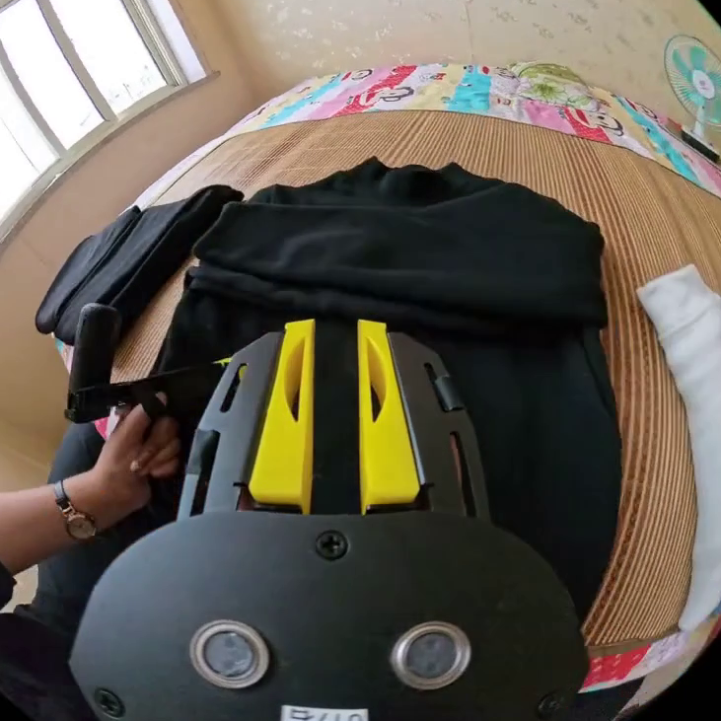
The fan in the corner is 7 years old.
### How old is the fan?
The fan is 7 years old.

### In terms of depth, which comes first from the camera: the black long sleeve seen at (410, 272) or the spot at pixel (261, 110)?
black long sleeve seen at (410, 272)

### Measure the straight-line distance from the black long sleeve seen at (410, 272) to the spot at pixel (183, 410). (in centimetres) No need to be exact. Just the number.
29

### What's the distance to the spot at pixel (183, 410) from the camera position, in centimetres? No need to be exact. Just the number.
26

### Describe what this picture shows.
A black and yellow gripper is held over a black long-sleeved top laid on a woven mat on a bed, with more dark clothing on the left, a white garment on the right, and a window and a fan in the background.

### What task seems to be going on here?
Folding clothes.

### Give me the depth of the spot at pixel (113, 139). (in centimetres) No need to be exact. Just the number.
80

